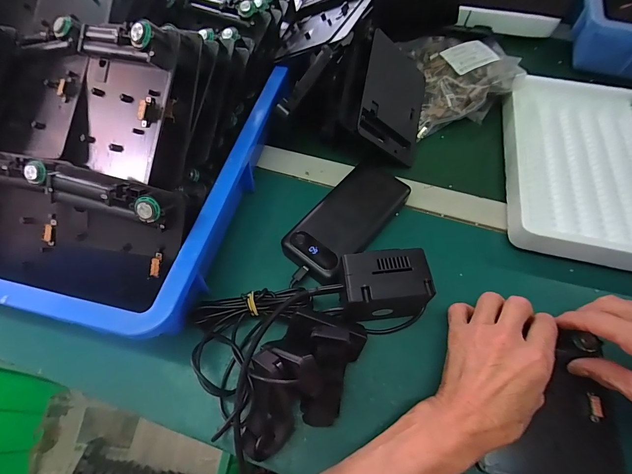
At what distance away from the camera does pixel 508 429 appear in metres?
0.247

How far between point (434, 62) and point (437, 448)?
18.50 inches

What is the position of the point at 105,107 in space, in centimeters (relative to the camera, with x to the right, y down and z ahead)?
(-18.9, -11.6, 30.0)

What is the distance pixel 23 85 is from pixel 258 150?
0.254m

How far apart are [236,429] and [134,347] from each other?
5.15 inches

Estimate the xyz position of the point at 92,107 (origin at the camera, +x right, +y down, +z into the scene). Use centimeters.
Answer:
(-20.5, -11.9, 30.7)

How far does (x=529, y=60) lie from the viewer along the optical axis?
588 mm

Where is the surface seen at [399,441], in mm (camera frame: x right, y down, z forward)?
(64, 155, 254)

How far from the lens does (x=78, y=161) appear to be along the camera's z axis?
12.15 inches

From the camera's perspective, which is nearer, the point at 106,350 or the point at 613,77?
the point at 106,350

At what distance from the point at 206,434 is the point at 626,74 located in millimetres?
745

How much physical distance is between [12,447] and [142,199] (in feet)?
3.331

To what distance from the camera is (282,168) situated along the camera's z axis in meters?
0.442

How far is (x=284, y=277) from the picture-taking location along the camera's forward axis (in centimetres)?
36.6

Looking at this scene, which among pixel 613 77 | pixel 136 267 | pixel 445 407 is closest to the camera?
pixel 445 407

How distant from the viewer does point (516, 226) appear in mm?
364

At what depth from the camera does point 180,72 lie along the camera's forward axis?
0.944 ft

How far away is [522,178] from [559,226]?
0.220 ft

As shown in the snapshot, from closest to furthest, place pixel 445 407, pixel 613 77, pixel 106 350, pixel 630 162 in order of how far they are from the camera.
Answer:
pixel 445 407 → pixel 106 350 → pixel 630 162 → pixel 613 77

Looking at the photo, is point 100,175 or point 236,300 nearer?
point 100,175

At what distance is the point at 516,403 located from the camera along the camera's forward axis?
0.247 metres

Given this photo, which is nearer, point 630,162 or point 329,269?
point 329,269

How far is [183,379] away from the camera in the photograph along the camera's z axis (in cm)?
31.0
